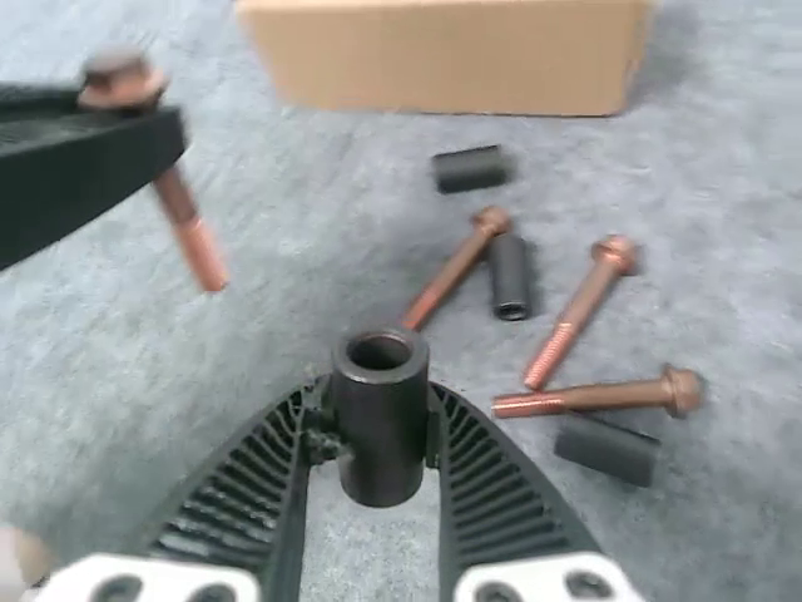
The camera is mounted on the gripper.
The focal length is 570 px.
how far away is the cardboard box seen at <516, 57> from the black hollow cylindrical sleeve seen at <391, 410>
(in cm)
20.3cm.
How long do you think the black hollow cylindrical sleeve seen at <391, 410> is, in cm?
4.1cm.
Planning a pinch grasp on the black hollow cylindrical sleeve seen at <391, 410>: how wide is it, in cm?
1.9cm.
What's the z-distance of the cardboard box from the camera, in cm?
25.7cm.
